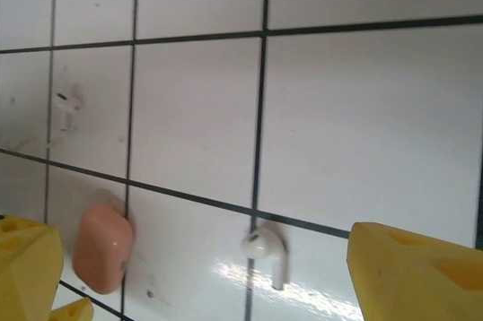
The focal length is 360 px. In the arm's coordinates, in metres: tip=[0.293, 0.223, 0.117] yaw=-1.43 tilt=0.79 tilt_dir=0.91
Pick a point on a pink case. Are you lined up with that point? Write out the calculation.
Pink case: pixel (102, 247)
Spot straight below the gripper: (322, 190)
Gap right in the image ≈ -0.146 m
Gap up in the image ≈ -0.047 m
Image right, in the arm's axes = (cos(yaw), sin(yaw)) = (cos(-1.43), sin(-1.43)) = (0.140, -0.990)
Image up, in the arm's axes = (-sin(yaw), cos(yaw)) = (0.990, 0.140)
Move = gap right * image right + gap up * image up = -0.146 * (0.140, -0.990) + (-0.047) * (0.990, 0.140) = (-0.067, 0.138) m
Goal = tip + move = (0.293, 0.223) + (-0.067, 0.138) = (0.226, 0.361) m
Length of the move = sqrt((-0.067)^2 + 0.138^2) = 0.153 m
Lined up (within 0.02 m)? 0.153 >= 0.02, so no
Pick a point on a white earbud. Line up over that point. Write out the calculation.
White earbud: pixel (268, 247)
Spot straight below the gripper: (322, 190)
Gap right in the image ≈ -0.028 m
Gap up in the image ≈ -0.030 m
Image right, in the arm's axes = (cos(yaw), sin(yaw)) = (cos(-1.43), sin(-1.43)) = (0.140, -0.990)
Image up, in the arm's axes = (-sin(yaw), cos(yaw)) = (0.990, 0.140)
Move = gap right * image right + gap up * image up = -0.028 * (0.140, -0.990) + (-0.030) * (0.990, 0.140) = (-0.034, 0.024) m
Goal = tip + move = (0.293, 0.223) + (-0.034, 0.024) = (0.259, 0.247) m
Length of the move = sqrt((-0.034)^2 + 0.024^2) = 0.042 m
Lined up before the move (within 0.02 m)? 0.042 >= 0.02, so no
